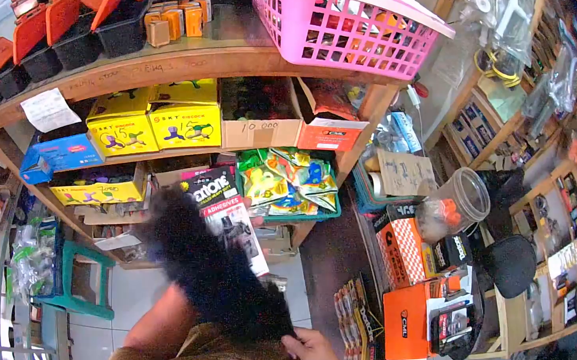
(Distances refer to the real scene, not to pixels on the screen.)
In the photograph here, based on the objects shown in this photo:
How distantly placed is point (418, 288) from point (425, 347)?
162mm

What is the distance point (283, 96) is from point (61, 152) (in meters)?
0.623

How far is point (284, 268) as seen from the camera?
1293 millimetres

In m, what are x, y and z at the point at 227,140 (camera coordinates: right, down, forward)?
(-0.141, -0.094, 0.553)

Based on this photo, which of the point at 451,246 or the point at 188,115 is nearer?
the point at 188,115

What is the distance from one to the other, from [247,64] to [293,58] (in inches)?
3.63

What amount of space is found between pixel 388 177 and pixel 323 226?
19.99 inches

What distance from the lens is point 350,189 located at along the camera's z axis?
815 millimetres

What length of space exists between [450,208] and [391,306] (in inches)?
12.84

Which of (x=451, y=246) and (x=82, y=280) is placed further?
(x=82, y=280)

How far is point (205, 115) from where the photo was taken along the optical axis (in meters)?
0.477

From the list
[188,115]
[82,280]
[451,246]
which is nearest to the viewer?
[188,115]

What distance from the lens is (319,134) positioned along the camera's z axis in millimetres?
572

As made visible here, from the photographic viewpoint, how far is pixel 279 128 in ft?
1.828

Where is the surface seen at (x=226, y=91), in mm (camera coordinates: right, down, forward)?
(-176, -267, 670)

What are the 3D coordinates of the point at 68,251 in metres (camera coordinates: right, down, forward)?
(-0.990, 0.315, 0.729)

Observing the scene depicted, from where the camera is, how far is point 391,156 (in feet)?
2.254

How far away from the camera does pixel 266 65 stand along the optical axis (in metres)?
0.376

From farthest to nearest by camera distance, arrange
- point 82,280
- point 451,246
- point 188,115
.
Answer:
point 82,280 > point 451,246 > point 188,115

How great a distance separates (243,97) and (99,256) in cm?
113.3

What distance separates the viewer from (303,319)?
4.067 ft

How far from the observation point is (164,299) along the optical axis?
297 millimetres
